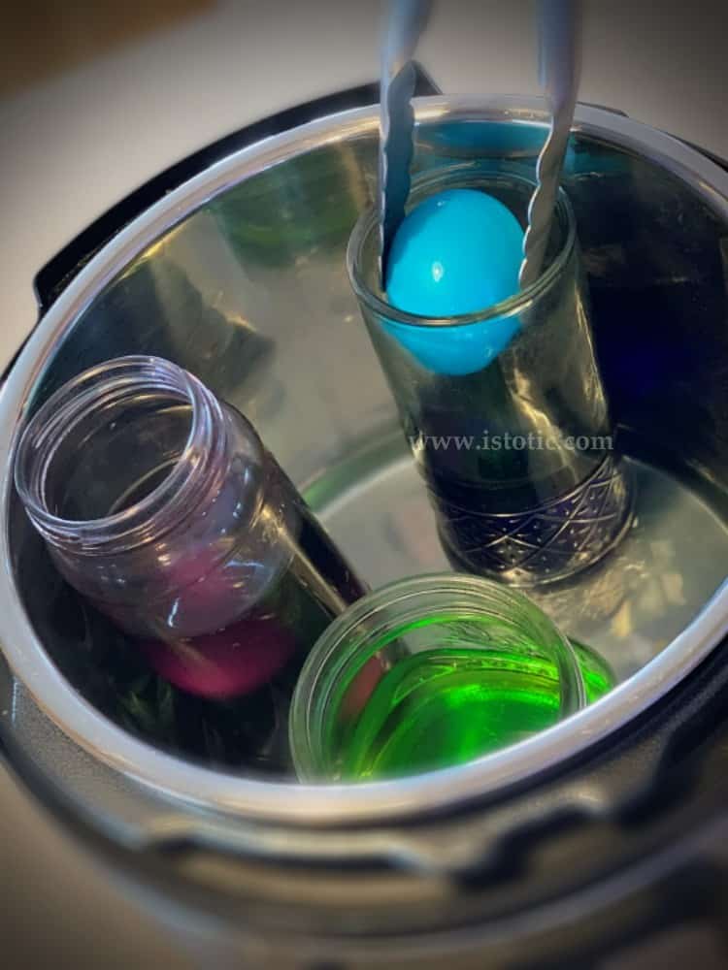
what depth is the jar rim @ (x=403, y=604) at
A) 78 centimeters
B) 48 centimeters
C) 127 centimeters
-> B
Estimate the actual length of the blue egg.
A) 5 centimeters
B) 17 centimeters
C) 30 centimeters
D) 9 centimeters
-> A
the jar neck @ (x=101, y=418) how wide
A) 12 centimeters
B) 9 centimeters
C) 17 centimeters
D) 6 centimeters
-> D
How wide is the jar rim @ (x=403, y=604), for grasping purposes?
A) 5 centimeters
B) 7 centimeters
-> B
What gripper opening do I need for the glass mason jar @ (x=182, y=529)?
A) 7 centimeters
B) 13 centimeters
-> A
Can you measure the glass mason jar @ (x=182, y=529) to the jar rim @ (x=403, y=604)?
A) 5 centimeters
B) 8 centimeters
C) 12 centimeters
-> B
